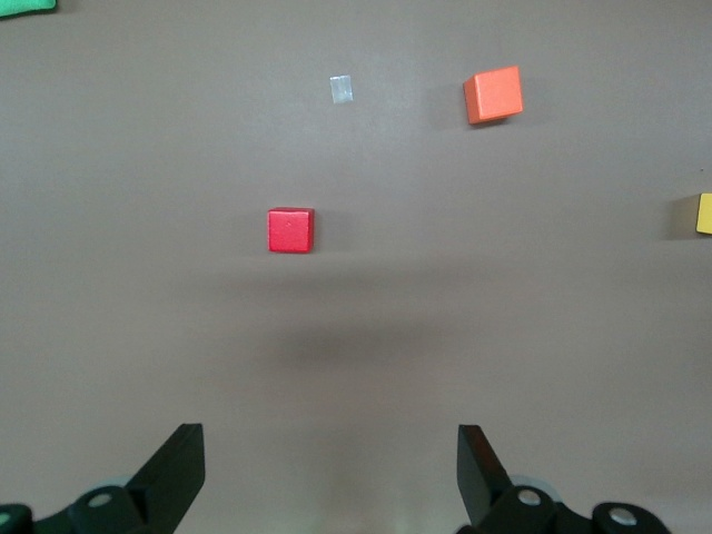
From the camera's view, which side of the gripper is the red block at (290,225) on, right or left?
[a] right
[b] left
[b] left
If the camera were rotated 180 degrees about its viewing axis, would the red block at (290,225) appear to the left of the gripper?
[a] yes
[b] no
[b] no
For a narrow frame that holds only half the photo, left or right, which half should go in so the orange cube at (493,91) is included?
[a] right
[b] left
[a] right
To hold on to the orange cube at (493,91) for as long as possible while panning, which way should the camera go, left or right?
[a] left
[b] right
[b] right
